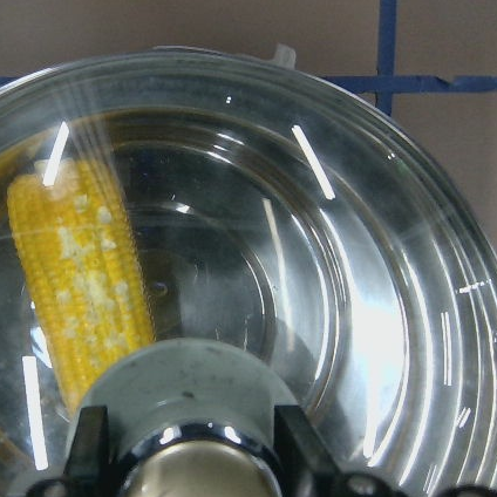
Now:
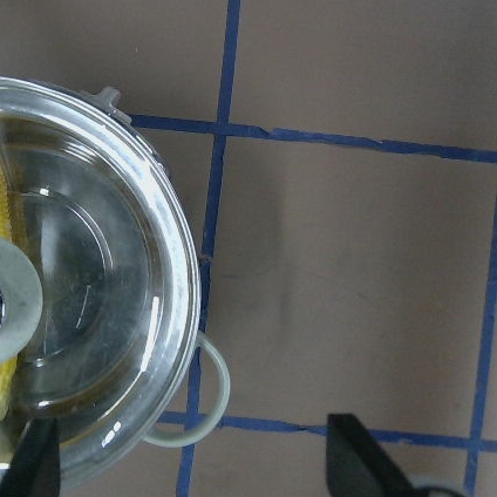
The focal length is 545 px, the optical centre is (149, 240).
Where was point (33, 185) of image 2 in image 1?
[160, 202]
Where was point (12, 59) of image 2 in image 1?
[87, 18]
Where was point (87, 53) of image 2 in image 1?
out of view
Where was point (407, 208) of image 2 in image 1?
out of view
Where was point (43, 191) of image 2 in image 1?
[174, 208]
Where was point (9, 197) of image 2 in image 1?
[131, 224]
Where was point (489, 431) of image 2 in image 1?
out of view
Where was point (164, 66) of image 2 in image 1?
[300, 5]
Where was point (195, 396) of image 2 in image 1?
hidden
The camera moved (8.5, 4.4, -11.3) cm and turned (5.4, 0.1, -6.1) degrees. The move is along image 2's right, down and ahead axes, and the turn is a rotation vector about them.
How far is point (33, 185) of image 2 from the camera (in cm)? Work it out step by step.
Same point in image 1: (160, 202)
Lens distortion: small
Corrected for the turn = (160, 202) rotated by (-5.4, -0.1, 6.1) degrees = (160, 255)
Parallax in x = 160 - 33 = 127 px
Pixels from centre = 160 - 149 = 11 px
Depth = (focal length × move right - pixels from centre × move ahead) / parallax = (545 × 8.5 - 11 × (-11.3)) / 127 = (4632.5 - (-124.3)) / 127 = 4756.8 / 127 = 37.5 cm
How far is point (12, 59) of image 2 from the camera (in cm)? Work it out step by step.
Same point in image 1: (87, 18)
Lens distortion: small
Corrected for the turn = (87, 18) rotated by (-5.4, -0.1, 6.1) degrees = (109, 71)
Parallax in x = 109 - 12 = 97 px
Pixels from centre = 109 - 149 = -40 px
Depth = (focal length × move right - pixels from centre × move ahead) / parallax = (545 × 8.5 - (-40) × (-11.3)) / 97 = (4632.5 - 452) / 97 = 4180.5 / 97 = 43.1 cm
